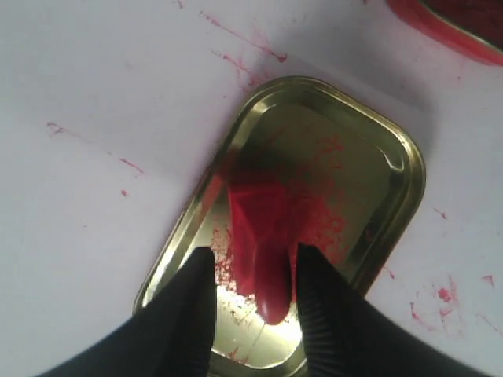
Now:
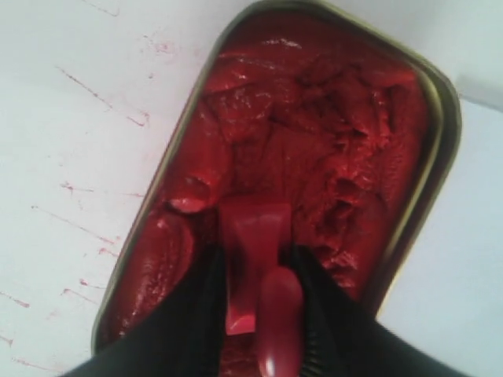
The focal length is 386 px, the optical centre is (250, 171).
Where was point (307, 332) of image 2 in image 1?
on the gripper
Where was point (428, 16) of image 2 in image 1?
out of view
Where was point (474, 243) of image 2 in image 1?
out of view
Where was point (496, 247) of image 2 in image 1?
out of view
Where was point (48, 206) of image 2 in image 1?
out of view
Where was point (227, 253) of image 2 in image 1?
moved
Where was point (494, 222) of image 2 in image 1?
out of view
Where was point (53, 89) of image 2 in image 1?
out of view
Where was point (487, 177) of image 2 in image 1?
out of view
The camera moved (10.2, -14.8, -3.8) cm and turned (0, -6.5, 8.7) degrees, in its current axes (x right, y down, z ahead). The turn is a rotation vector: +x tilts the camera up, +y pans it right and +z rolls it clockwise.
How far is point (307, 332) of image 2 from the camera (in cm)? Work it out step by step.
Match in image 1: it moves with the camera, so can't triangulate
Estimated depth ≈ 7.2 cm
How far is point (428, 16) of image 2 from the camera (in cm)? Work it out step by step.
Match in image 1: out of view, so can't triangulate
Estimated depth ≈ 16.1 cm
